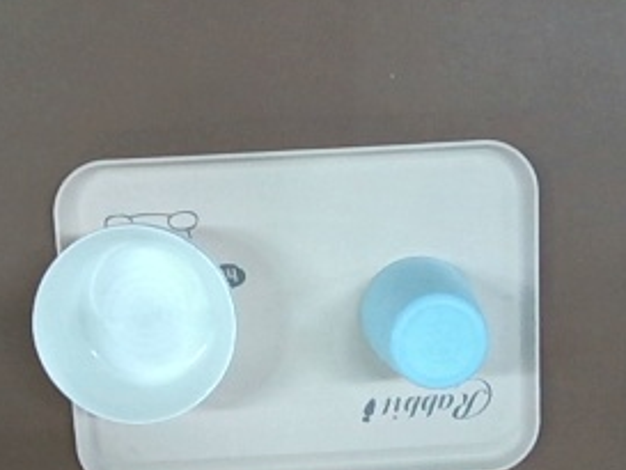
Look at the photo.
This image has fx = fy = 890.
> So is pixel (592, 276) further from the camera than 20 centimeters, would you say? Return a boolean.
true
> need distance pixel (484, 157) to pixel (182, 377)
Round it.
approx 24 centimeters
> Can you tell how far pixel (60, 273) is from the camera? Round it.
53 centimeters.
